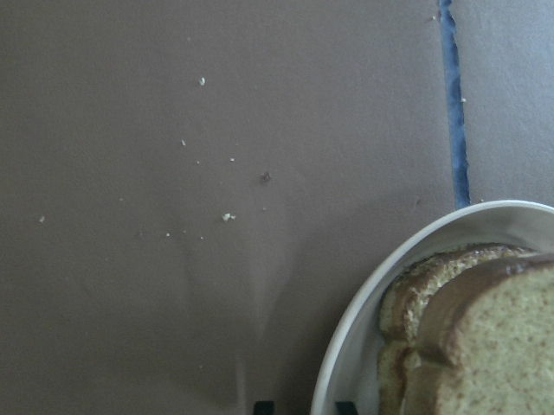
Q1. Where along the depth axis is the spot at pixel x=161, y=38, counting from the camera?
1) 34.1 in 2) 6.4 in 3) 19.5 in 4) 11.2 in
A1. 2

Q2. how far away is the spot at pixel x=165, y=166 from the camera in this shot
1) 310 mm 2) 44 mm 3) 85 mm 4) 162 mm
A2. 4

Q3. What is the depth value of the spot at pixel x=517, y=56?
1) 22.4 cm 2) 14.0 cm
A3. 1

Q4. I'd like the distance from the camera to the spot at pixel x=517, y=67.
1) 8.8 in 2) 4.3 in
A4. 1

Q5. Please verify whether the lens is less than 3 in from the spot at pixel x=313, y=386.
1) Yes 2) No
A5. 2

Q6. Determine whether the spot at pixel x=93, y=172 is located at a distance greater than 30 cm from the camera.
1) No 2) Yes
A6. 1

